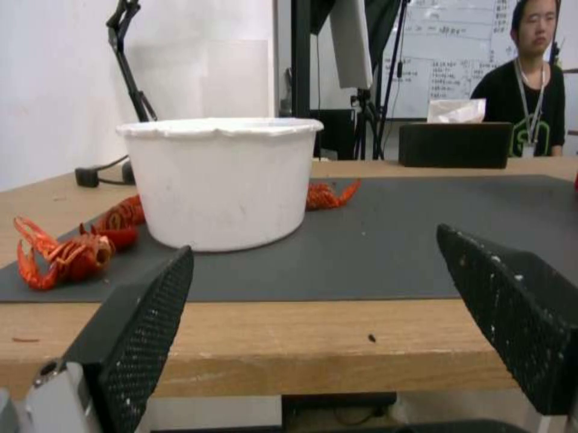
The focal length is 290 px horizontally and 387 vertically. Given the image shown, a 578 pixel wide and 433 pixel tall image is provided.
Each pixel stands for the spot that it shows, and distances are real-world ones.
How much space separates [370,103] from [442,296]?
1.942m

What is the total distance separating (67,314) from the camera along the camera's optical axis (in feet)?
0.684

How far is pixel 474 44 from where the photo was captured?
2477mm

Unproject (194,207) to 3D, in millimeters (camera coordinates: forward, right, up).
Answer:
(267, -84, 9)

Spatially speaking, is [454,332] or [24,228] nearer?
[454,332]

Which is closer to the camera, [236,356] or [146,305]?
[146,305]

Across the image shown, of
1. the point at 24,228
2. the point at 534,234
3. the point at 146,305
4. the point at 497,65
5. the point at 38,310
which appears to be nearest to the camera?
the point at 146,305

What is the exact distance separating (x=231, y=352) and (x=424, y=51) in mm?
2819

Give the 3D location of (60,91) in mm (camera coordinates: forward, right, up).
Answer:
(749, -581, 249)

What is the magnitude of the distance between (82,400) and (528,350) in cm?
10.6

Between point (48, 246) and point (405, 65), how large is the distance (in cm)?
272.1

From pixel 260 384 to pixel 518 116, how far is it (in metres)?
2.178

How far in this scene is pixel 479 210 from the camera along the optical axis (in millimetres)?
394

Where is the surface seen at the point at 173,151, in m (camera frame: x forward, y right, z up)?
(0.251, -0.097, 0.044)

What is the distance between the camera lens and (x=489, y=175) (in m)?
0.604

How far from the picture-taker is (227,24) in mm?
726

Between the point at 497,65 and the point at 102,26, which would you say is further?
the point at 497,65

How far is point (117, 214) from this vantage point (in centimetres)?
30.6

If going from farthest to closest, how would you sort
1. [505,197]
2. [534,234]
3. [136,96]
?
[136,96]
[505,197]
[534,234]

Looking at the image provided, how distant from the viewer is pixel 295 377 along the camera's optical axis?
0.171 m

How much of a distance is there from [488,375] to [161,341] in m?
0.179

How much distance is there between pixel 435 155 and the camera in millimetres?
691

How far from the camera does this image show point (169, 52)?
0.739 meters
